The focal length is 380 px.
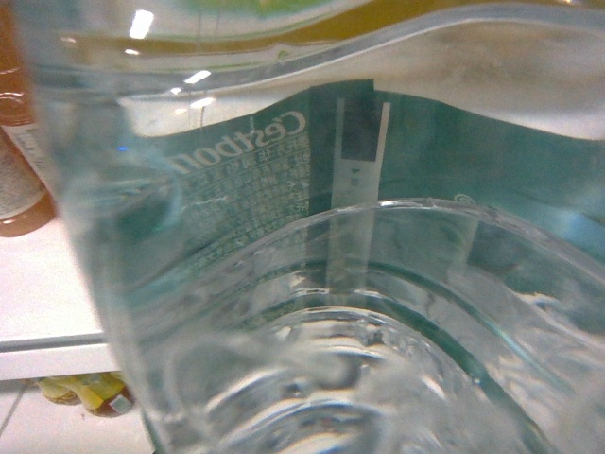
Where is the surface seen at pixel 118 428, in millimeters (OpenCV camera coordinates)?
(-262, 260, 511)

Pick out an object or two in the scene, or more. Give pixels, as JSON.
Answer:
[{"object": "water", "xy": [312, 236]}]

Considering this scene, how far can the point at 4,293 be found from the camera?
0.32m

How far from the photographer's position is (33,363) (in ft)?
0.96

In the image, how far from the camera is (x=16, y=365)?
29.3 centimetres

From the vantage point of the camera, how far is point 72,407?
53.9 cm

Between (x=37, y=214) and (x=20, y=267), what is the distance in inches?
2.07

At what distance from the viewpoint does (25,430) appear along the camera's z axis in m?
0.52

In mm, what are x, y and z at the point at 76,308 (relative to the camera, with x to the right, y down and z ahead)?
(-189, 57, 302)

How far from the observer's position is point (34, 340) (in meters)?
0.29

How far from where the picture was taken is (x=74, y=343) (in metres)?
0.28

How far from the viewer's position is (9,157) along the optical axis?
32.5 centimetres
